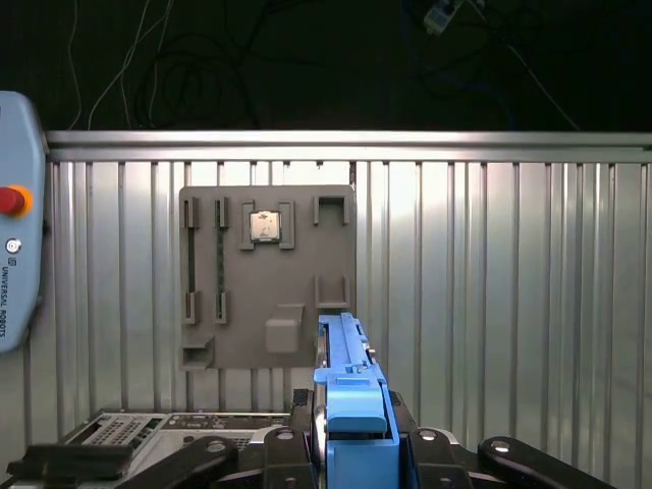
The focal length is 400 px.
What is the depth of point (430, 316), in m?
0.485
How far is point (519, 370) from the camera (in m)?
0.488
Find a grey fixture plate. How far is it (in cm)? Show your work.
Location: (237, 307)
Endpoints: (267, 186), (269, 366)
Size in pixels = √((269 − 267)² + (366 − 186)²) = 180 px
Real size ≈ 21.3 cm
Distance from the camera = focal length × real size ÷ size in pixels = 400 × 21.3 ÷ 180 = 47.3 cm
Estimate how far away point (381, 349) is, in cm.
48.6
